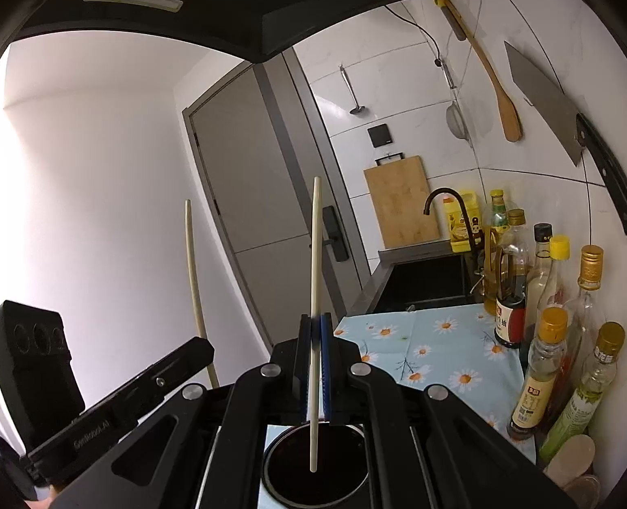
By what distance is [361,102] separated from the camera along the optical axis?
3.035 feet

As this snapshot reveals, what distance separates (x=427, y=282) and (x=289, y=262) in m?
0.772

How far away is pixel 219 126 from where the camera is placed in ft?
4.310

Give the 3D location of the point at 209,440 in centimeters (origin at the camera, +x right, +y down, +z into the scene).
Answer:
(-3.2, 5.7, 5.6)

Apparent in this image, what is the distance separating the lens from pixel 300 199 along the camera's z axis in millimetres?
1256

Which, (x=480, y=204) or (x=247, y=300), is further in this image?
(x=247, y=300)

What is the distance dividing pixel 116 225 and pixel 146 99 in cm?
92.5

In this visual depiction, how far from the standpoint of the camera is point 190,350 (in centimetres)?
12.5

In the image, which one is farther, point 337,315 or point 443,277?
point 337,315

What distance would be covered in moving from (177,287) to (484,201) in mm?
1648

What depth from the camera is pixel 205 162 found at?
57.19 inches

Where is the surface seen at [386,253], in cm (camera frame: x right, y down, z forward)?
(33.1, -0.5, 109.8)

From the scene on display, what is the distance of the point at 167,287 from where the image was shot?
1.269m

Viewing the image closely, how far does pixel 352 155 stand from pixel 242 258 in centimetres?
96.1

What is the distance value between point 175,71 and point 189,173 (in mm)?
859

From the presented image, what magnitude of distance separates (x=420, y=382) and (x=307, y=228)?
1.009m

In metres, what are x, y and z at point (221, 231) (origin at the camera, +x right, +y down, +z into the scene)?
(-0.610, -0.157, 1.572)

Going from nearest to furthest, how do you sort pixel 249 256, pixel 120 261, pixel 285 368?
pixel 285 368 < pixel 120 261 < pixel 249 256

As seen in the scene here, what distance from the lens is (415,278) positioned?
3.252 feet

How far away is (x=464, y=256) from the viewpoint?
84.1cm

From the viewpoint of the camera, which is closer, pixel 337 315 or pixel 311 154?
pixel 311 154

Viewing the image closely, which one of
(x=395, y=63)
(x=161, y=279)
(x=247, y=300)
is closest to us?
(x=395, y=63)

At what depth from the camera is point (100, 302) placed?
0.903m
